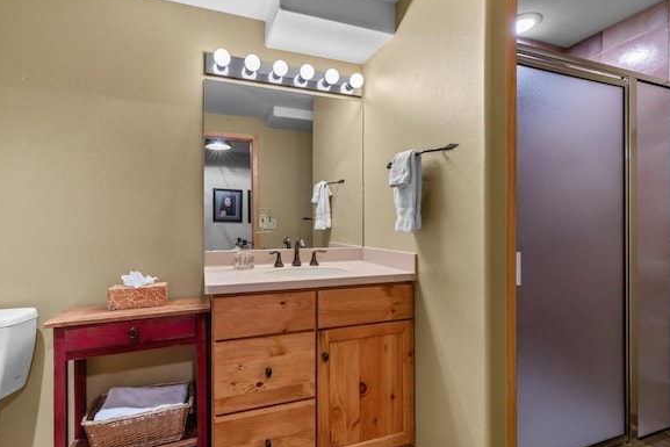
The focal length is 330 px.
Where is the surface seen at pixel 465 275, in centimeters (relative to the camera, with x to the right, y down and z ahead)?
(52, 21, 134)

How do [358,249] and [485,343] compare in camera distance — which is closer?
[485,343]

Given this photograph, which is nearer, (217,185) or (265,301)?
(265,301)

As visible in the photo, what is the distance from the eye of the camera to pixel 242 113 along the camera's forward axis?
1.92m

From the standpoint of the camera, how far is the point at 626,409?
1708 millimetres

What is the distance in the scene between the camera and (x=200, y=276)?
1807 mm

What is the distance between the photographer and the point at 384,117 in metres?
1.92

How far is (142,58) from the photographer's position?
1.72 metres

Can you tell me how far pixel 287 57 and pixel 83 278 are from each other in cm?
164

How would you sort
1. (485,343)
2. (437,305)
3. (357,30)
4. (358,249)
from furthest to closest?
(358,249)
(357,30)
(437,305)
(485,343)

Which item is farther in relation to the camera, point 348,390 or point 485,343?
point 348,390

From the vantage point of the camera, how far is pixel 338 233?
214 centimetres

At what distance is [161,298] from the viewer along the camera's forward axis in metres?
1.54

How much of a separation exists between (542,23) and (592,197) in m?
1.19

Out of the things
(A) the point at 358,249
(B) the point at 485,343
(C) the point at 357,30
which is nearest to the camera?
(B) the point at 485,343

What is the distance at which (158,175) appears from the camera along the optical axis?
5.73 ft

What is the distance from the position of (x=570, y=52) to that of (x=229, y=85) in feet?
7.68

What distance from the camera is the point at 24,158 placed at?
1.54 metres

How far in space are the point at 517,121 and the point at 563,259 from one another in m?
0.70

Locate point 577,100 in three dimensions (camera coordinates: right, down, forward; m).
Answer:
(1.15, -0.58, 1.63)

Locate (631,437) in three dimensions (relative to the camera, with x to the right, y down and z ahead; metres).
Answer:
(1.51, 1.09, 1.70)

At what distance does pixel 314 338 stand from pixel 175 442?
80 centimetres

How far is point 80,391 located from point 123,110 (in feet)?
4.58
